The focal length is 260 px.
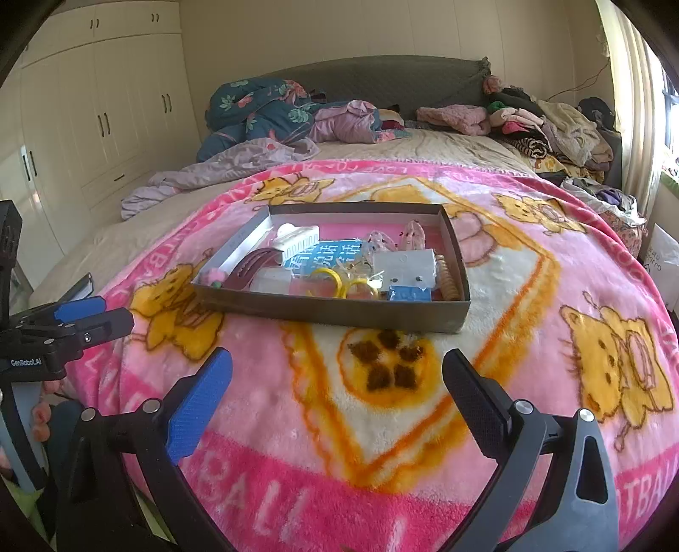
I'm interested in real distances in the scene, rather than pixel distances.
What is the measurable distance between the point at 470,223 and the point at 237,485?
474mm

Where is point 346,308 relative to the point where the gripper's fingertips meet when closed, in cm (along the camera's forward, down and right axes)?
(10.9, -1.0, 0.7)

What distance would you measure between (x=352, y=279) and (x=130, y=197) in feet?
3.681

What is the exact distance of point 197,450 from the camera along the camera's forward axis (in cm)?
16.8

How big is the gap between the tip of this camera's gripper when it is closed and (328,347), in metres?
0.114

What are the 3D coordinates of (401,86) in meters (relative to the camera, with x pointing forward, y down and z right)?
(1.540, -1.459, 0.485)

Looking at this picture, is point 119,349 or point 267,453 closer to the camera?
point 267,453

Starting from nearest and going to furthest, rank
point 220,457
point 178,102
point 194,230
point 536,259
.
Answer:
point 220,457 < point 536,259 < point 194,230 < point 178,102

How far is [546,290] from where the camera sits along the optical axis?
0.250 meters

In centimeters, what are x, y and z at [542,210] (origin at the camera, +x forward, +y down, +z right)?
(43.2, -15.3, 45.6)

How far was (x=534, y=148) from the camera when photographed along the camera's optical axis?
3.430 feet

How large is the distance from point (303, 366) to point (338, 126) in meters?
1.300

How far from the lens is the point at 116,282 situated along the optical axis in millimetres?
389

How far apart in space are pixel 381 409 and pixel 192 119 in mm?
3258

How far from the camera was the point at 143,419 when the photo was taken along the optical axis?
2.19 inches

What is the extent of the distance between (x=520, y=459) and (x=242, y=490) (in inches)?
7.78

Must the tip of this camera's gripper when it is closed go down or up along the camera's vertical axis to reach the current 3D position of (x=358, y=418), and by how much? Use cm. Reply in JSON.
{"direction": "down", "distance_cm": 7.5}

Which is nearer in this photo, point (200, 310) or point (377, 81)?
point (200, 310)

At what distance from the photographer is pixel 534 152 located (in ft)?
3.459

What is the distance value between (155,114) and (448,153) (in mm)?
2628

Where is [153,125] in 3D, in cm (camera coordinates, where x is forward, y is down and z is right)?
(173.8, -150.9, -179.2)

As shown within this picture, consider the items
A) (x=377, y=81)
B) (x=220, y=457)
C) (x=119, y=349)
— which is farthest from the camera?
(x=377, y=81)

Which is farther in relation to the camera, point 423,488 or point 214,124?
point 214,124

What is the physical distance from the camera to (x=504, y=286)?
26.9 centimetres

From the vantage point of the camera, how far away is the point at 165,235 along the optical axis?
513 mm

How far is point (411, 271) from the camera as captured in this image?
0.848 ft

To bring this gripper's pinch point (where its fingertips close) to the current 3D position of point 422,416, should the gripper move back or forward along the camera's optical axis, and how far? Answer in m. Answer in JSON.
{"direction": "forward", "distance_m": 0.051}
